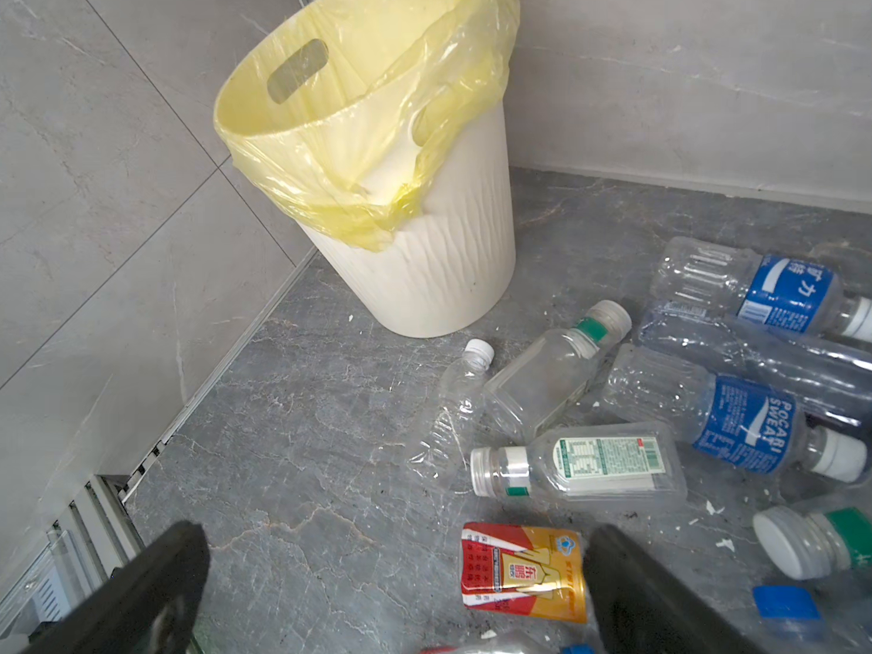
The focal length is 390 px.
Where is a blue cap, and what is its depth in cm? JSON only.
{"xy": [781, 602], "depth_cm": 25.6}
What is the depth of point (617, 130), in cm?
51.3
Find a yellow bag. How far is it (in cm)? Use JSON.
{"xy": [316, 101], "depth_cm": 47.3}
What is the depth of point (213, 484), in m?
0.510
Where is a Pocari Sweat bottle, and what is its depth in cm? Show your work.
Pixel: (778, 292)
Edges: (769, 325), (783, 257)
Span in pixels = sqrt((783 - 769)^2 + (325 - 257)^2) = 69 px
Actual span: about 5.6 cm
Depth = focal length * actual span / span in pixels = 390 * 5.6 / 69 = 31.7 cm
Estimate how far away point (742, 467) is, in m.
0.326
